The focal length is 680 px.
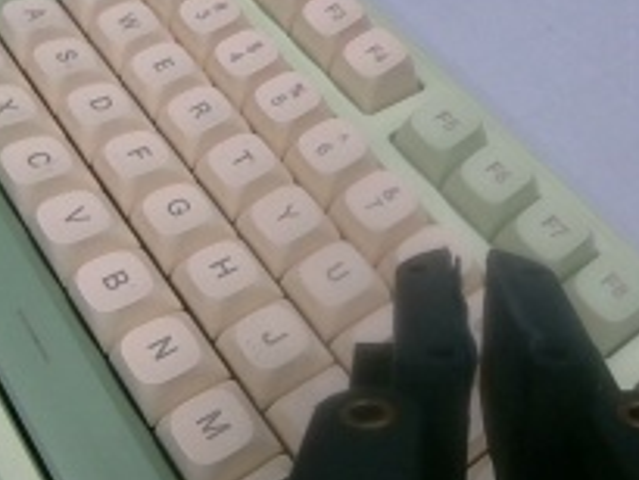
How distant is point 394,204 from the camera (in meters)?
0.15

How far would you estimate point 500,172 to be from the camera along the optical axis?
15.6 cm

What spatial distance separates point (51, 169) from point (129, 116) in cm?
2.3

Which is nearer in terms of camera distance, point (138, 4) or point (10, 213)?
point (10, 213)

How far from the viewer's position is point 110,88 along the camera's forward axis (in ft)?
0.57

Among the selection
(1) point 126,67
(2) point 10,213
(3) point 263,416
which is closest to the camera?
(3) point 263,416

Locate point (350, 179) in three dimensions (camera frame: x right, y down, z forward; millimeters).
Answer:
(8, -14, 160)

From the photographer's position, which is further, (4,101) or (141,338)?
(4,101)

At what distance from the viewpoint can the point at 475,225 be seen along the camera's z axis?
0.512 ft

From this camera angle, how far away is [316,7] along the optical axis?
7.43 inches

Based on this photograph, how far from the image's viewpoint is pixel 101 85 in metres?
0.18

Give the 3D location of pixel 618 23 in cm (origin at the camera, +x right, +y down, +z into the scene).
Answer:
(11.9, -8.6, 26.2)

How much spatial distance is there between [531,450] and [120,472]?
0.08 m

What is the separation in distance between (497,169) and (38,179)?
0.334ft

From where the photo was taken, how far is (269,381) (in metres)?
0.13

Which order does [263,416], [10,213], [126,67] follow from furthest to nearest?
1. [126,67]
2. [10,213]
3. [263,416]

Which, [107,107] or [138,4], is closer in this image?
[107,107]

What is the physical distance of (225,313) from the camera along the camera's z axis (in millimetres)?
141

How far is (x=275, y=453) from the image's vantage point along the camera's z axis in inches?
4.92

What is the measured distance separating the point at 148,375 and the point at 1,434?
1.14 inches

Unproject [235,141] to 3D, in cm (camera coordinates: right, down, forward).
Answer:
(-1.9, -2.3, 16.6)

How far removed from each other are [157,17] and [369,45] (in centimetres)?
6.0
